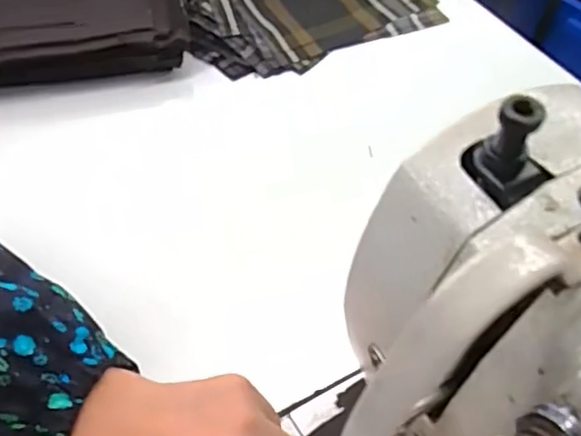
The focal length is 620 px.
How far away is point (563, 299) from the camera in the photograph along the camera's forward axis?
0.13 meters

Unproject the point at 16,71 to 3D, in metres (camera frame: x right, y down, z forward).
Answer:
(-0.208, -0.110, 0.479)

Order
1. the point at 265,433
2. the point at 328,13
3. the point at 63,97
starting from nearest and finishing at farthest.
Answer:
the point at 265,433
the point at 63,97
the point at 328,13

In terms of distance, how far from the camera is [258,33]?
53.1 cm

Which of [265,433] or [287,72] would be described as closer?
[265,433]

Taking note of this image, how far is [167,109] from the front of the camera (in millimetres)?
505

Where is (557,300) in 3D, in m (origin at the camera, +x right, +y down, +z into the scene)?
(0.056, 0.018, 0.130)

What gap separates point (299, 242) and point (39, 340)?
30.4 cm

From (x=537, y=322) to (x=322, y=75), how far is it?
42.7 cm

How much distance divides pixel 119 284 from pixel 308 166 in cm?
19.6

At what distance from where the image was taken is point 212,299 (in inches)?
22.04

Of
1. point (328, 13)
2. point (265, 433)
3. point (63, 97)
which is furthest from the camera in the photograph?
point (328, 13)

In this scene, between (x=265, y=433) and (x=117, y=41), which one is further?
(x=117, y=41)

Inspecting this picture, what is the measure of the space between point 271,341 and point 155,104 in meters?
0.23

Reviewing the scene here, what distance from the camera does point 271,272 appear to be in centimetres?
56.1

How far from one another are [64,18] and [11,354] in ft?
1.10

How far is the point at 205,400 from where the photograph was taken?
27.3cm

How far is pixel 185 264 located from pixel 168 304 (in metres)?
0.04

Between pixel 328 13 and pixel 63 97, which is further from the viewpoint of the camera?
pixel 328 13

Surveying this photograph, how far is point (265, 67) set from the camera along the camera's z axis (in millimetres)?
526

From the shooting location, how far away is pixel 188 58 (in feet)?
1.73

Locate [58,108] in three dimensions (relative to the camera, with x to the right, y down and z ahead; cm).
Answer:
(-17.9, -8.3, 48.5)

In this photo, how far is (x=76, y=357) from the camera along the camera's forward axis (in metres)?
0.29
